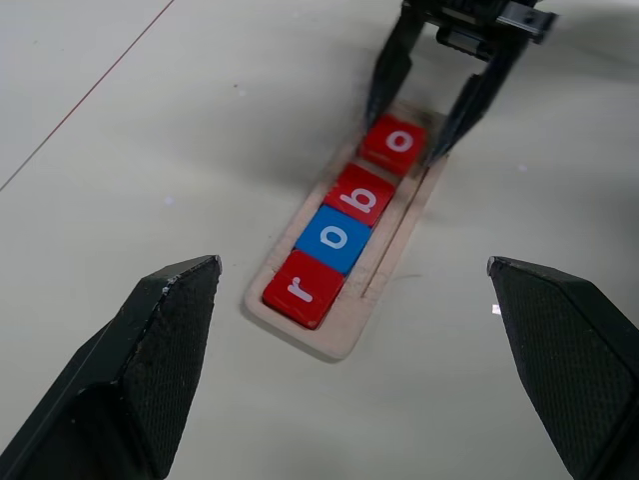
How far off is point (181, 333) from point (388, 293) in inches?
5.32

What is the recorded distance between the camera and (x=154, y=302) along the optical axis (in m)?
0.070

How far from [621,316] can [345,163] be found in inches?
7.01

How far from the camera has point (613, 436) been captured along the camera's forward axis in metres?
0.061

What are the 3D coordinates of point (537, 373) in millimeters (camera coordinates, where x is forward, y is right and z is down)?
(80, 44, 27)

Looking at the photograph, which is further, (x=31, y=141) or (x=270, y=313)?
(x=31, y=141)

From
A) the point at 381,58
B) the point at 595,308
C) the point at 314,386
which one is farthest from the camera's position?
the point at 381,58

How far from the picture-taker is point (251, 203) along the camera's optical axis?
218mm

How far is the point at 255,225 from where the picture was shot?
21.2 cm

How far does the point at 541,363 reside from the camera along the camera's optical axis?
78 millimetres

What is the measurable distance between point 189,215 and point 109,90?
116 millimetres

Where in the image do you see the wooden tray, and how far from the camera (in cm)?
(394,251), 20.6 cm

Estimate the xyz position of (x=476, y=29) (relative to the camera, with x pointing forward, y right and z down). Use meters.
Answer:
(0.195, 0.078, -0.105)

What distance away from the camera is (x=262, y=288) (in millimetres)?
195

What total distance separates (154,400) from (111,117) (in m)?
0.231

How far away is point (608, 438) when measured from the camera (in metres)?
0.061

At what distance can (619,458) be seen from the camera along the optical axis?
0.203ft

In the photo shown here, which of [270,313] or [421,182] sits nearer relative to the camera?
[270,313]
